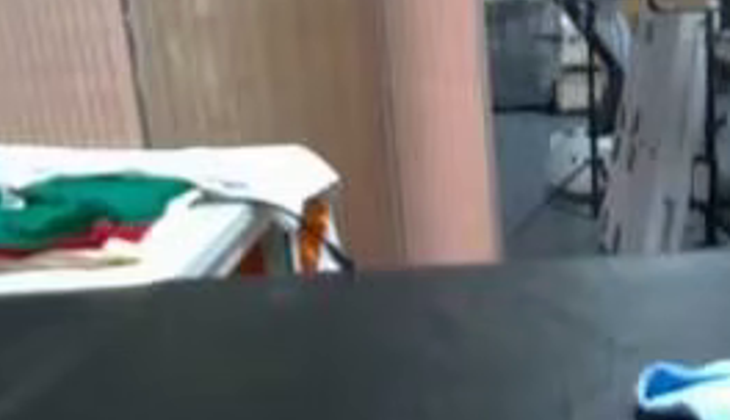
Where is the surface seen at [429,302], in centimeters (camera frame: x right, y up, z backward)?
(4.7, -6.5, -64.4)

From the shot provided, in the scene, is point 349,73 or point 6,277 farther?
point 349,73

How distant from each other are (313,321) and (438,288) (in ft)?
0.308

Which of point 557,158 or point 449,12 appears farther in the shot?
point 557,158

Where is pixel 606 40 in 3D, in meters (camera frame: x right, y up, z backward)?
(1.045, 0.738, -3.825)

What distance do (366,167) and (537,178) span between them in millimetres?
2414

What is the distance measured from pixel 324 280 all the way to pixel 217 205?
31.0 centimetres

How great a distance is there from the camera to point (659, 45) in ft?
8.597

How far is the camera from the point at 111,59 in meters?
1.874

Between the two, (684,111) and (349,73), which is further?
(684,111)

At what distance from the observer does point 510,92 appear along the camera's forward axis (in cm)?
601.3

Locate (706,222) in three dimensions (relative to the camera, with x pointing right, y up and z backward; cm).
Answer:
(93.4, -3.3, -236.9)

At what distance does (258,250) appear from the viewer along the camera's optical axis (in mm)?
1291

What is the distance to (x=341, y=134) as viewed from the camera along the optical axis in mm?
2032

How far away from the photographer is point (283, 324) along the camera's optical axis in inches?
25.11

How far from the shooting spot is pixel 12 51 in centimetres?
202.6

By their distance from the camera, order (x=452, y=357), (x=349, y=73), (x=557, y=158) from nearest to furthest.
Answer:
(x=452, y=357), (x=349, y=73), (x=557, y=158)

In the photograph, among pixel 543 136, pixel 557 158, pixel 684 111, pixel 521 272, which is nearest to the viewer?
pixel 521 272

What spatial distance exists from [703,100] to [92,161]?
1824 mm

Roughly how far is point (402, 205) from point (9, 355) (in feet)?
4.863

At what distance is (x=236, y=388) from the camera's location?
550mm

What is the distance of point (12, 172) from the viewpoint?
3.147ft

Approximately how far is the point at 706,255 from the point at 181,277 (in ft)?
1.350
